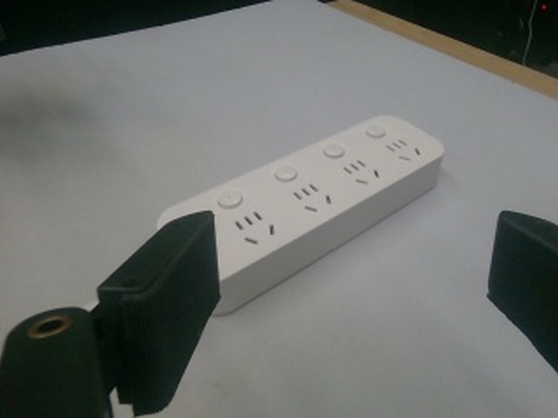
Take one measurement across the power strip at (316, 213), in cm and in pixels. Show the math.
Real size ≈ 7.1 cm
Opposite edges: (283, 158), (337, 246)
Size in pixels = √((337 − 283)² + (246 − 158)²) = 103 px
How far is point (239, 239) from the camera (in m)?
0.208
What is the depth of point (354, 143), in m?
0.276
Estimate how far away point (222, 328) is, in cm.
20.5
